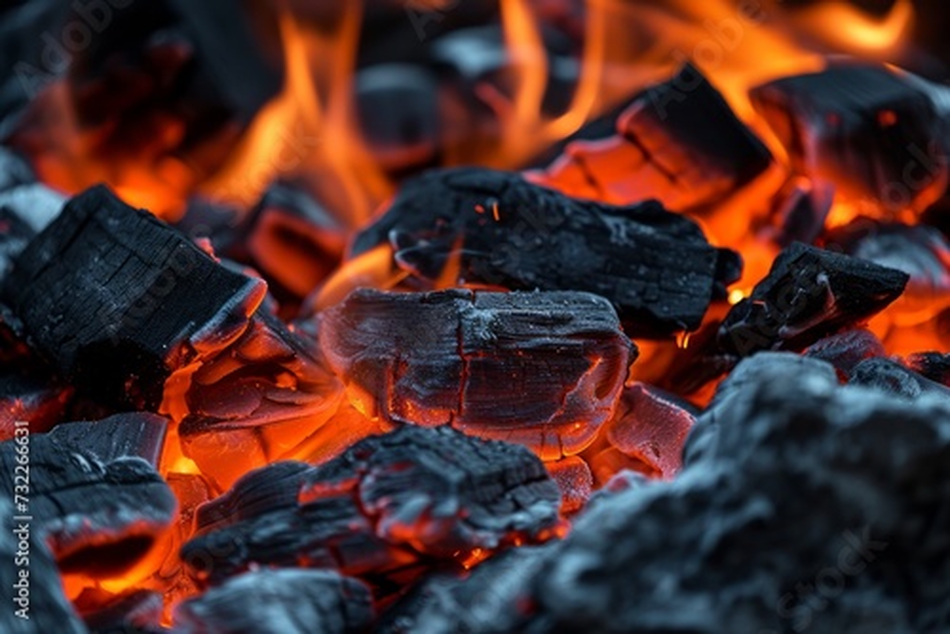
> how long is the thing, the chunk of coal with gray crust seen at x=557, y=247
9.0 centimetres
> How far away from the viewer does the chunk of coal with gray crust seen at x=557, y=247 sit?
38.7 centimetres
